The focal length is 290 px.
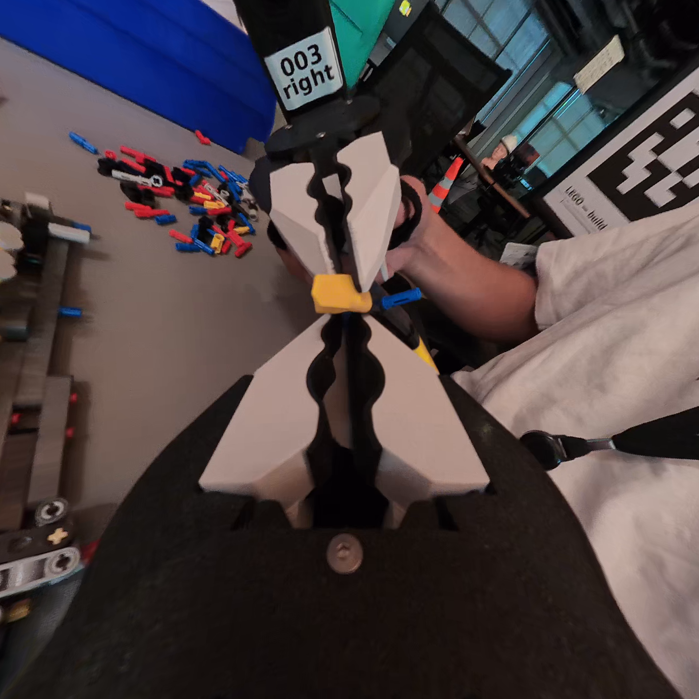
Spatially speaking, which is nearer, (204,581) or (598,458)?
(204,581)

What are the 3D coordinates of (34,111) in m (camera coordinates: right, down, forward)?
(-0.226, -0.170, 0.210)

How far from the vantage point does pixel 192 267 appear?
0.214 metres

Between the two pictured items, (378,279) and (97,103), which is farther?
(97,103)

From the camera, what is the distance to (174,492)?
6.3 centimetres

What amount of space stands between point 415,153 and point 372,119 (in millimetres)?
1040

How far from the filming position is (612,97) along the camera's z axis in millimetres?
4721

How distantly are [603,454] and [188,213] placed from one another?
0.382 meters

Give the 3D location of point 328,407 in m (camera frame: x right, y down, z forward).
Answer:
(-0.015, 0.042, 0.214)

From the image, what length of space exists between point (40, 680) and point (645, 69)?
741.3cm

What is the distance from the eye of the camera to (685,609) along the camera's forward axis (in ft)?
0.560

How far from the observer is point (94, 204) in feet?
0.644

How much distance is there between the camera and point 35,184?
0.181 metres

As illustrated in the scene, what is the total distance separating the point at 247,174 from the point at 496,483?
374 millimetres

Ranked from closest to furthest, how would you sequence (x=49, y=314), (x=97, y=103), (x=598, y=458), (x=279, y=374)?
(x=279, y=374) < (x=49, y=314) < (x=598, y=458) < (x=97, y=103)

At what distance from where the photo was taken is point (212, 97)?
287 millimetres

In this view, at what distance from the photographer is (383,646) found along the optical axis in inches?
1.59

